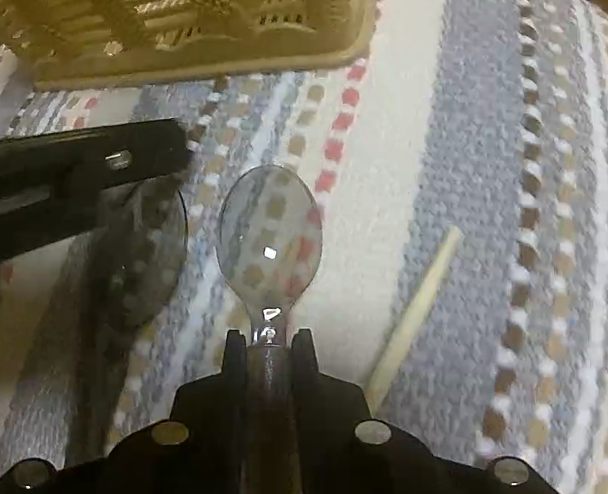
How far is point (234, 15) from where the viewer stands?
154mm

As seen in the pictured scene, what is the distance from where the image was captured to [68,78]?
20.1cm

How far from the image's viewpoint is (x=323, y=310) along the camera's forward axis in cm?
13.6

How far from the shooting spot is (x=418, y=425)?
11.7 cm

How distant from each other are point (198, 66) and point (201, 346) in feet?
0.390

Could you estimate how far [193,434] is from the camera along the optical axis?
80 mm

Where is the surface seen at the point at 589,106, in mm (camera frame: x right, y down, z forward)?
(111, -53, 143)

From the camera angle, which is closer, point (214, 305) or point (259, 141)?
point (214, 305)

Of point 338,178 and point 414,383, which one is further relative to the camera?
point 338,178

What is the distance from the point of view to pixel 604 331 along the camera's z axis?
0.115 metres

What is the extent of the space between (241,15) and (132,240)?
95mm

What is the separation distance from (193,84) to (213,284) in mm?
94

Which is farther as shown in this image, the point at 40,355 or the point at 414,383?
the point at 40,355

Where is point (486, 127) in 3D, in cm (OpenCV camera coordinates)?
(6.6, -4.2, 14.8)

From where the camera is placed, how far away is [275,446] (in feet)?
0.391

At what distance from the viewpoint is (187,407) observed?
0.292 ft

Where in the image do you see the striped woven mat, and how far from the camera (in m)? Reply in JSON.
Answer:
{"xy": [491, 173], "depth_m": 0.142}

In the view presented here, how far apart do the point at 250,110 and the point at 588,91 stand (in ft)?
0.450
